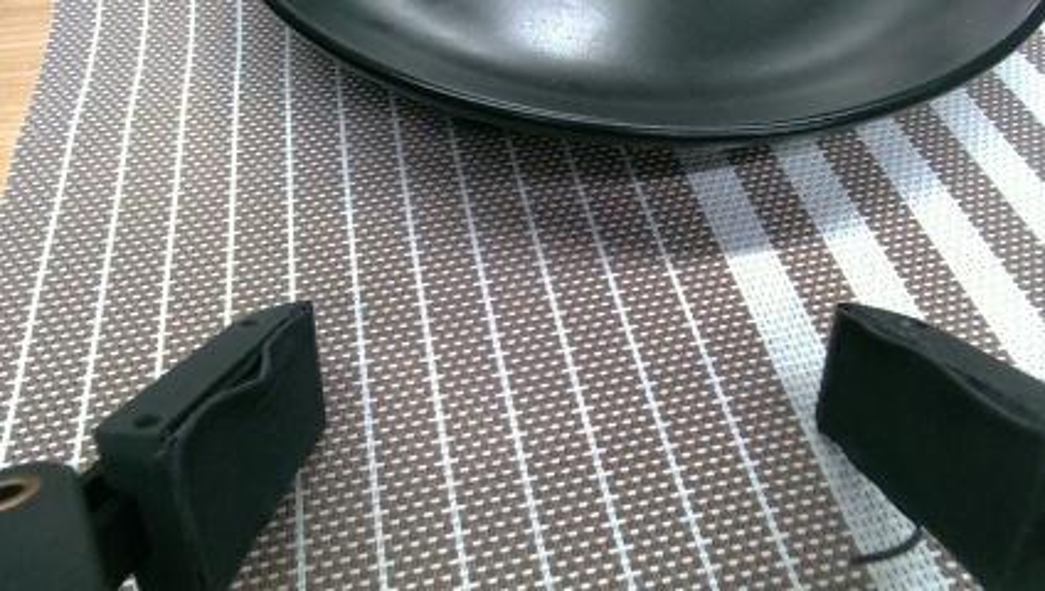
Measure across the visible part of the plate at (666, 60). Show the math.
Physical size ≈ 11.8 cm
Edge pixels: (363, 71), (984, 71)
Size in the image = 984 - 363 = 621 px
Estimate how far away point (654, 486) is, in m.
0.091
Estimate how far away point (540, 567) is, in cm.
8.6
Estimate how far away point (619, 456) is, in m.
0.094
